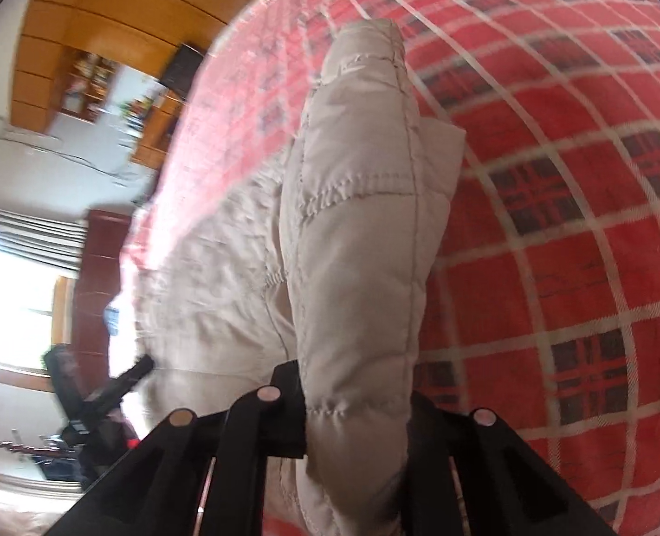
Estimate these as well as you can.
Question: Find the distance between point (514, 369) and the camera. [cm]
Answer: roughly 11.8 cm

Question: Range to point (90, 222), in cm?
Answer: roughly 193.8 cm

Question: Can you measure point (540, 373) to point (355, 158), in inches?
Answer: roughly 5.4 in

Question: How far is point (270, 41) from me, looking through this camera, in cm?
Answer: roughly 40.3 cm

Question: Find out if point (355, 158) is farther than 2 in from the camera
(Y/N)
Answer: Y

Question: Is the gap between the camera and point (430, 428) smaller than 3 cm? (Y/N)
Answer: N

